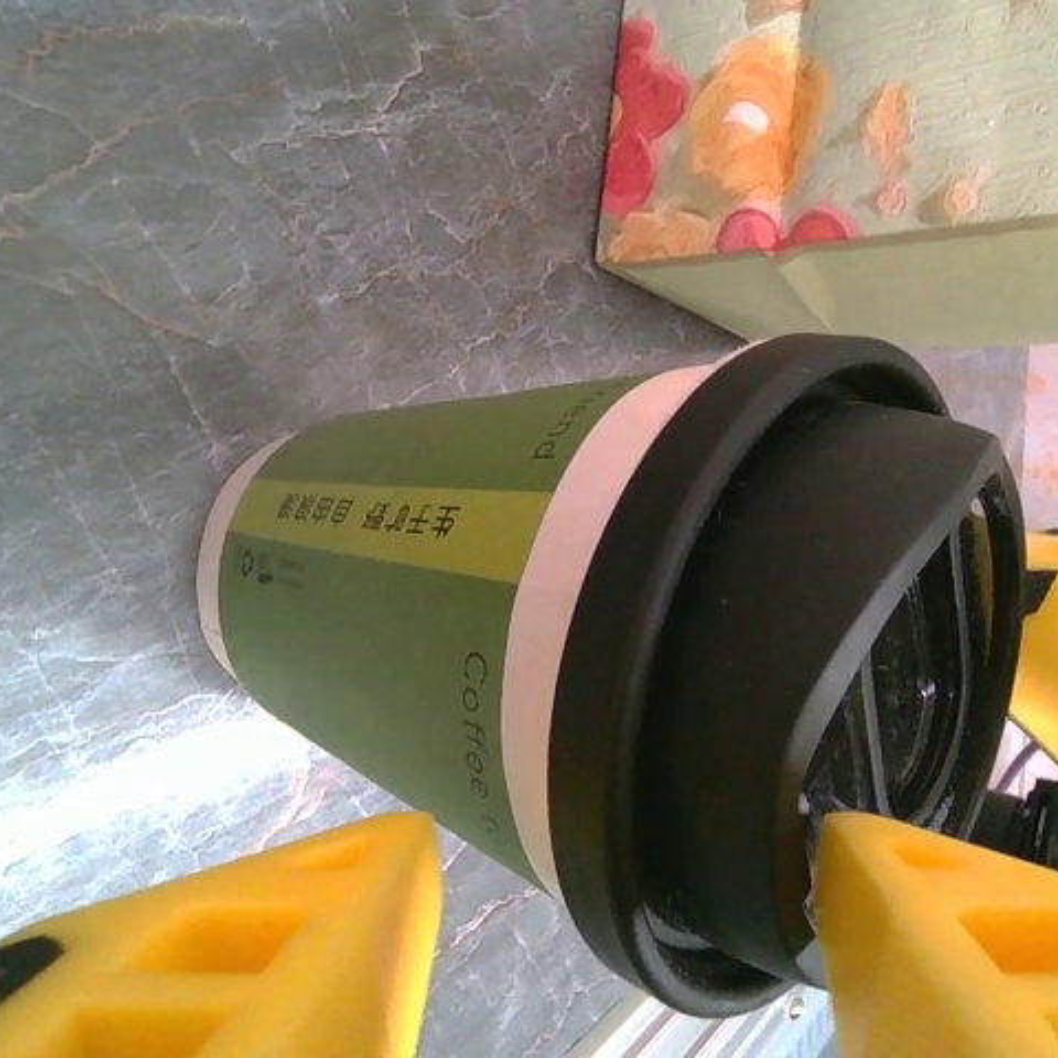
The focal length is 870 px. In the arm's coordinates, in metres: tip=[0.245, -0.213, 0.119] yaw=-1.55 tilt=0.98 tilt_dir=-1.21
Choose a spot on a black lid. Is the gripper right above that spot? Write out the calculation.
Black lid: at (799, 616)
Spot straight below the gripper: (626, 852)
Error right in the image ≈ 0.006 m
Error up in the image ≈ 0.028 m
Image right, in the arm's axes = (cos(yaw), sin(yaw)) = (cos(-1.55), sin(-1.55)) = (0.021, -1.000)
Image up, in the arm's axes = (-sin(yaw), cos(yaw)) = (1.000, 0.021)
Move = error right × image right + error up × image up = 0.006 × (0.021, -1.000) + 0.028 × (1.000, 0.021) = (0.028, -0.005) m
Target = tip + move = (0.245, -0.213) + (0.028, -0.005) = (0.273, -0.218) m
Distance to move = √(0.028² + (-0.005)²) = 0.028 m
Lined up (within 0.02 m)? 0.028 ≥ 0.02, so no
